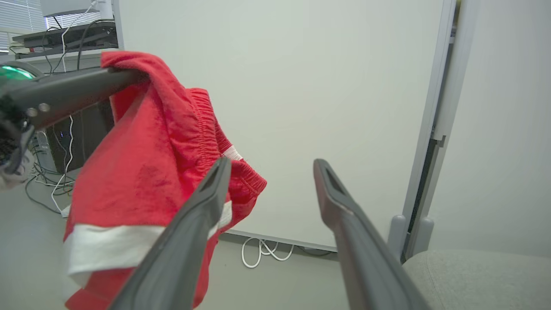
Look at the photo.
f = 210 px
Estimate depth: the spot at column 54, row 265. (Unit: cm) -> About 72.3 cm
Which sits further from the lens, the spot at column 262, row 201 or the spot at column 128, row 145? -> The spot at column 262, row 201
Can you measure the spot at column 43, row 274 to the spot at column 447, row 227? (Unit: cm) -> About 136.5 cm
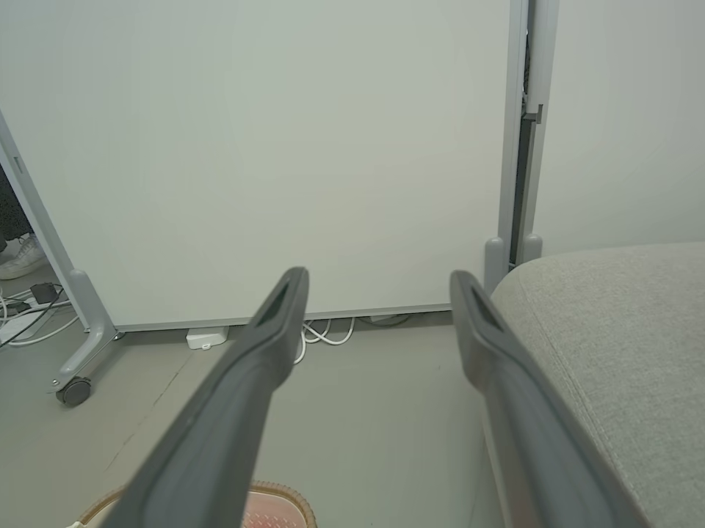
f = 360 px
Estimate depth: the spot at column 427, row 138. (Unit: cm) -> About 65.2 cm
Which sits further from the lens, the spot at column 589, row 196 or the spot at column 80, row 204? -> The spot at column 80, row 204
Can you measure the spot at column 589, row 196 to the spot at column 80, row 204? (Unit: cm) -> About 104.8 cm
